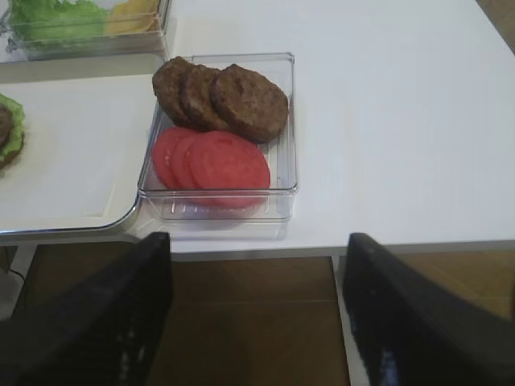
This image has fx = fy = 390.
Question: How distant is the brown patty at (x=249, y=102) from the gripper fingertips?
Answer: From the fingertips, the distance to the brown patty at (x=249, y=102) comes to 11.7in.

